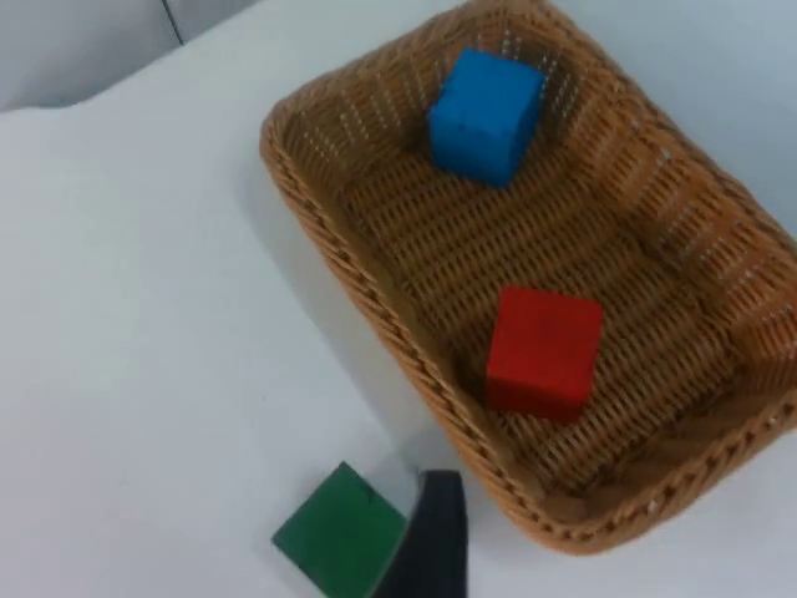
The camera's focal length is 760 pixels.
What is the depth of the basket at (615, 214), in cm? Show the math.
Physical size ≈ 29.4 cm
Edge pixels: (409, 34), (718, 480)
Size in pixels = √((718 - 409)² + (480 - 34)²) = 543 px
Distance = focal length · physical size / size in pixels = 760 · 29.4 / 543 = 41.1 cm
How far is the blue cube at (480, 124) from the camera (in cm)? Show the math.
Physical size ≈ 6.9 cm
Edge pixels: (463, 174), (504, 59)
Size in pixels = √((504 - 463)² + (174 - 59)²) = 122 px
Distance = focal length · physical size / size in pixels = 760 · 6.9 / 122 = 43.0 cm
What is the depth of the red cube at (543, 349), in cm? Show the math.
Physical size ≈ 6.5 cm
Edge pixels: (532, 414), (554, 293)
Size in pixels = √((554 - 532)² + (414 - 293)²) = 123 px
Distance = focal length · physical size / size in pixels = 760 · 6.5 / 123 = 40.2 cm
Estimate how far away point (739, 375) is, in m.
0.414
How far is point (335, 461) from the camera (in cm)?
41.2
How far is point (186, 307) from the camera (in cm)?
45.4
